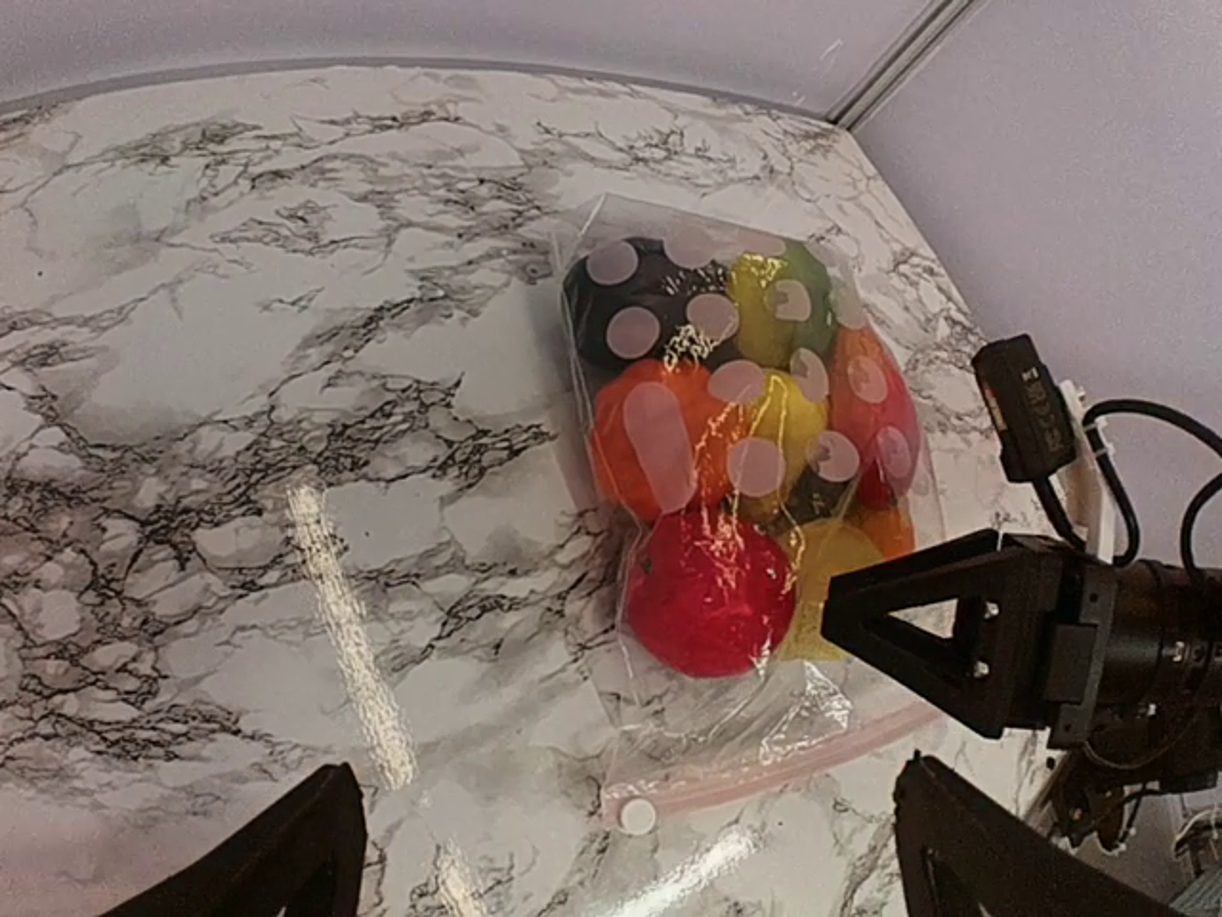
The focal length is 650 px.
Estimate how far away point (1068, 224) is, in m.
0.56
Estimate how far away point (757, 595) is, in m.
0.27
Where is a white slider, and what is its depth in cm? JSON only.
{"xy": [636, 814], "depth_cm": 27.1}
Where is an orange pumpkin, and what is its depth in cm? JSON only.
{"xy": [652, 432], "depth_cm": 28.1}
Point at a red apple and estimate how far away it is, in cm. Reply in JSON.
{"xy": [707, 593], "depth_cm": 26.1}
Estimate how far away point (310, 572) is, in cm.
25.1
